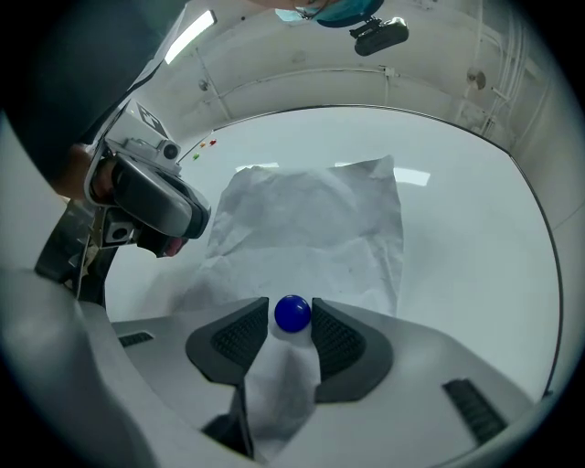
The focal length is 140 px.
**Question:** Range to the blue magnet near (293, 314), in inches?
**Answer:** Approximately 3.9 inches.

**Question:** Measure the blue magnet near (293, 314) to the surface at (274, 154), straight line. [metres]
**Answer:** Somewhere around 0.251 metres.

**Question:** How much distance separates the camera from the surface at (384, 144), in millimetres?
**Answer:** The surface at (384, 144) sits about 187 millimetres away.

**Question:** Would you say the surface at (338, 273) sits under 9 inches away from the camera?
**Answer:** Yes.

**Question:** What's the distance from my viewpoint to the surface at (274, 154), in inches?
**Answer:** Maybe 9.2 inches.

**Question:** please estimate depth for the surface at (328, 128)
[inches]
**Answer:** Approximately 9.7 inches.

